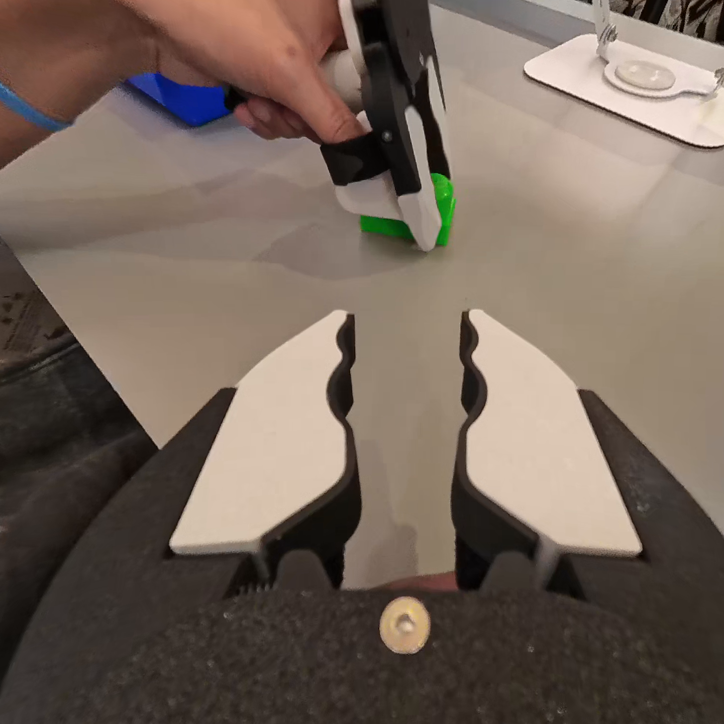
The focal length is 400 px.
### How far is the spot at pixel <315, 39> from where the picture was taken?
~19.9cm

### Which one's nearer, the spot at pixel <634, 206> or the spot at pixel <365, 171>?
The spot at pixel <365, 171>

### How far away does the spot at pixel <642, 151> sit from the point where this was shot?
~33.3cm

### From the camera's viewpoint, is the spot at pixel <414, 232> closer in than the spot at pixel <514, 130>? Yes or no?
Yes

